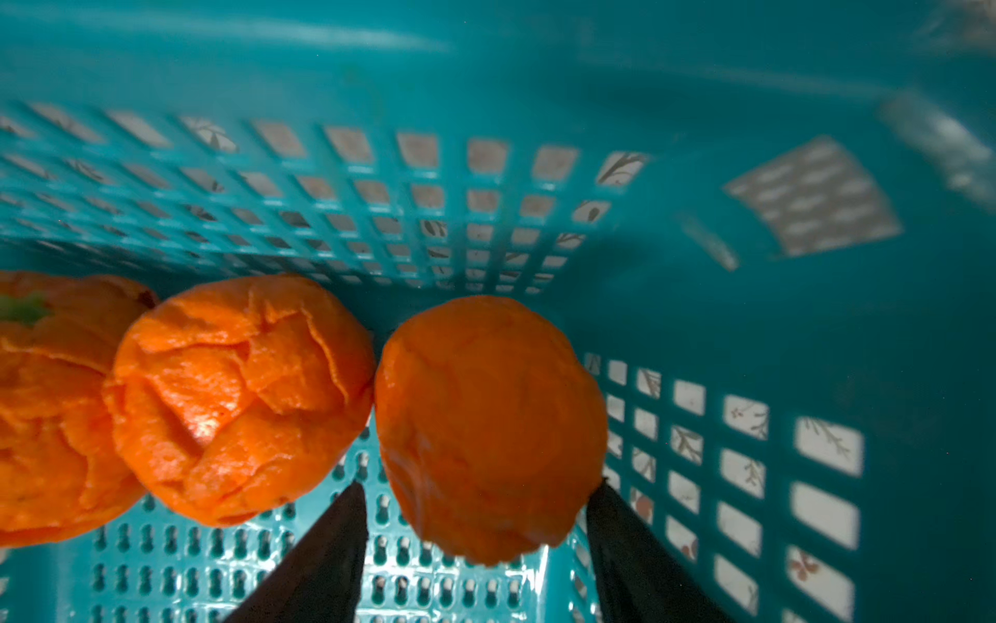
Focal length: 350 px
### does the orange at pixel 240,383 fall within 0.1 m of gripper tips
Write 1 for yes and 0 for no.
1

